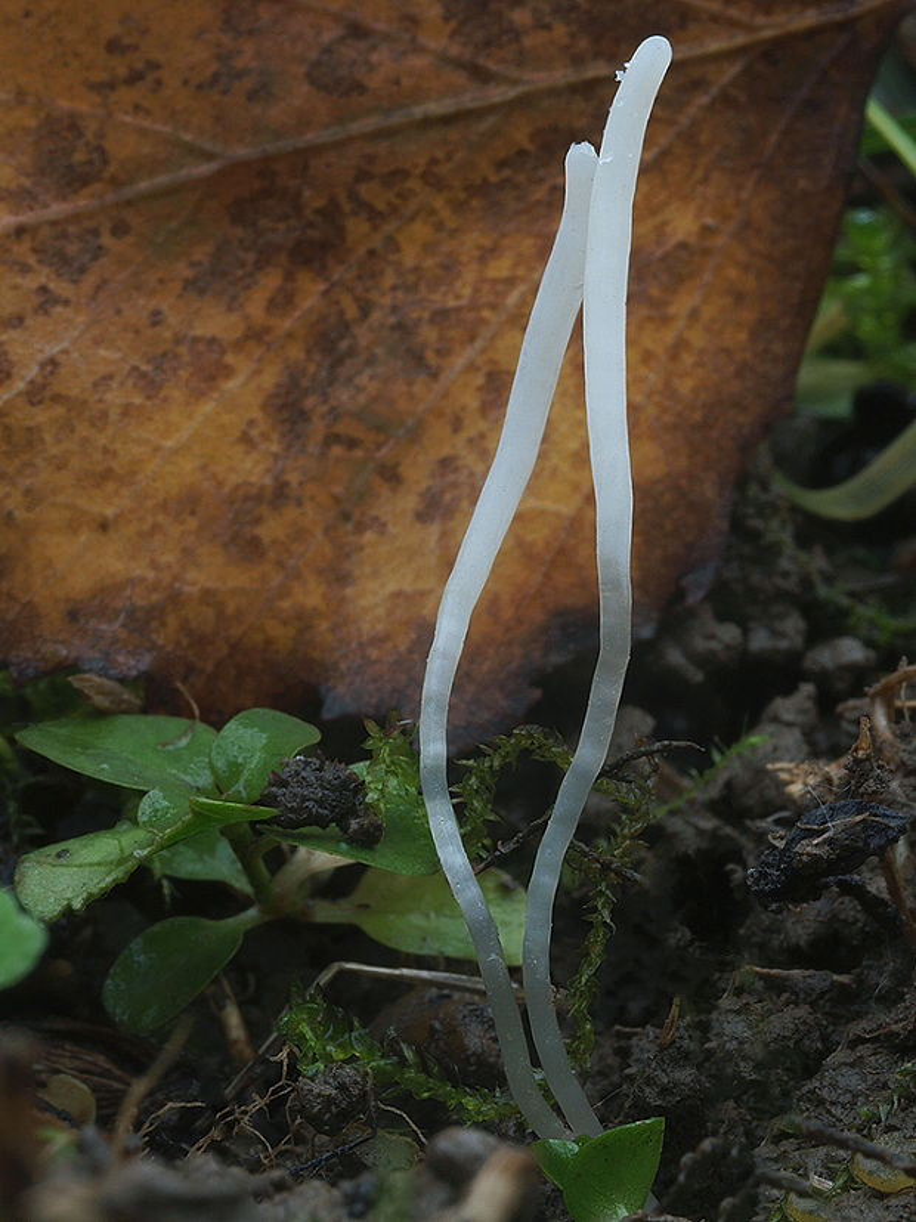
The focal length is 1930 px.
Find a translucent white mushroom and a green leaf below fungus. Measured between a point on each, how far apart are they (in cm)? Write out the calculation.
Translucent white mushroom: at (501, 495), depth ≈ 9.9 cm
Green leaf below fungus: at (424, 913), depth ≈ 11.2 cm
Offset across the image ≈ 2.4 cm
Depth offset = 11.2 - 9.9 = 1.3 cm
Straight-line distance = √(offset across the image² + depth offset²) = √(2.4² + 1.3²) = 2.7 cm
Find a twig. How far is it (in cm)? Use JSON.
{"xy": [148, 1083], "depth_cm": 8.7}
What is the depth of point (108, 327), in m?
0.118
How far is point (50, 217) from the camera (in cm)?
11.7
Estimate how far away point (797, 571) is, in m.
0.137
